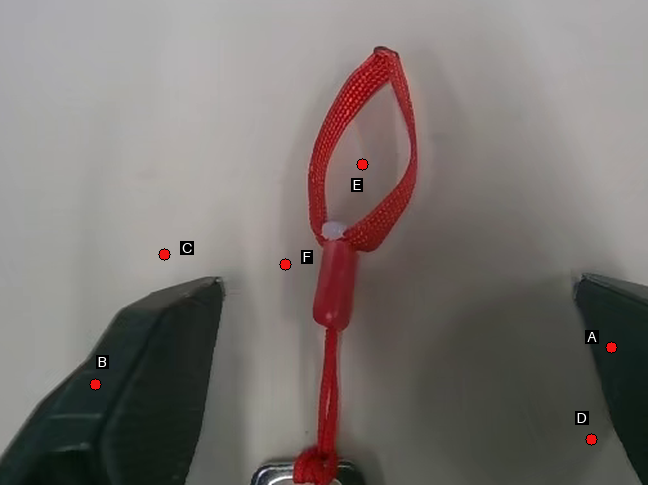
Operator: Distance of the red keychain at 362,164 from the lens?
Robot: 11.2 centimetres
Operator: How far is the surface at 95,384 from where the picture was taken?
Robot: 6.3 centimetres
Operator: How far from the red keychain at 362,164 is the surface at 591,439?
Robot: 7.1 centimetres
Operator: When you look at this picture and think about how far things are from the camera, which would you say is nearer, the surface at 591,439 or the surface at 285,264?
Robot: The surface at 591,439
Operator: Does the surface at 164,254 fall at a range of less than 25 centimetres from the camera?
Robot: Yes
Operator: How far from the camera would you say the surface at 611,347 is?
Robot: 8.1 centimetres
